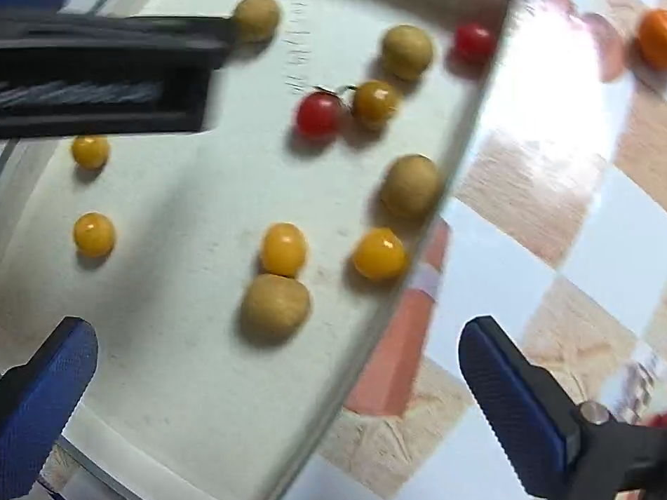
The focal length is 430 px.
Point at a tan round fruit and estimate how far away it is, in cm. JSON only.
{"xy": [277, 303], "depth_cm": 16.7}
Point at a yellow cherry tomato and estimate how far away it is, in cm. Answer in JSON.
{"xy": [285, 243], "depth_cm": 17.7}
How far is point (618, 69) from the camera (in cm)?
18.1
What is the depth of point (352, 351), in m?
0.179
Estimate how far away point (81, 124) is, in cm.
8.0
